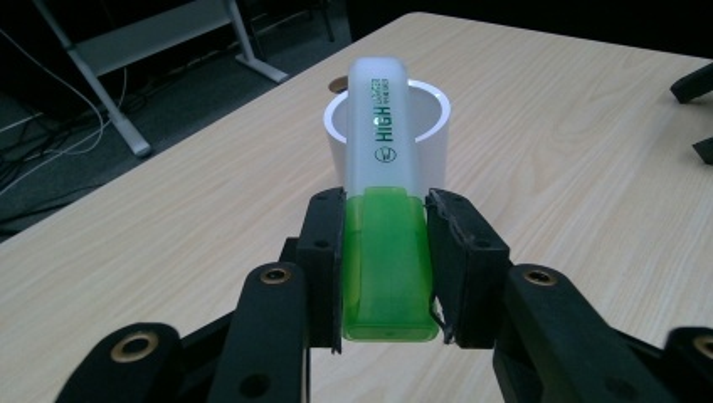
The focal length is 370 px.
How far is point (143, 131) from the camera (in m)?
1.814
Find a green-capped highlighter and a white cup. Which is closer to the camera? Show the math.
Green-capped highlighter: at (387, 281), depth ≈ 8.8 cm
White cup: at (429, 101), depth ≈ 26.4 cm
Comparison: 8.8 < 26.4
Answer: green-capped highlighter
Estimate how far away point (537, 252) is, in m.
0.268
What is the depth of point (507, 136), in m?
0.365
